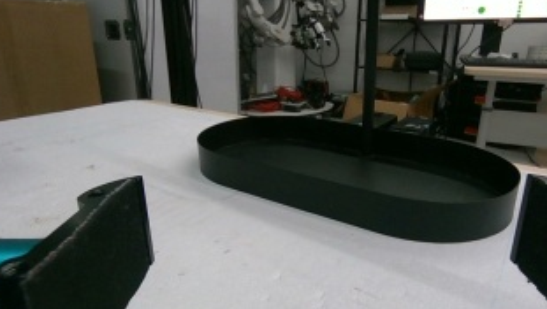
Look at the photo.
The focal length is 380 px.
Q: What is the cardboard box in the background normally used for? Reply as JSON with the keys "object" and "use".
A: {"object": "cardboard box", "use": "storing or shipping goods"}
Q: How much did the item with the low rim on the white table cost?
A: Can't tell from the photo.
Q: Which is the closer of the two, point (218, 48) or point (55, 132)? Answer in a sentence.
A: Comparing point (218, 48) and point (55, 132), the smaller distance from the camera belongs to point (55, 132).
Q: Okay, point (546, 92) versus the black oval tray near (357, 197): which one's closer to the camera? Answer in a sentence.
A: In the comparison between point (546, 92) and the black oval tray near (357, 197), the closer to the camera is the black oval tray near (357, 197).
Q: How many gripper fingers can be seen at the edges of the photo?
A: Two.
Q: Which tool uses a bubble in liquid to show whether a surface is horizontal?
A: A spirit level.
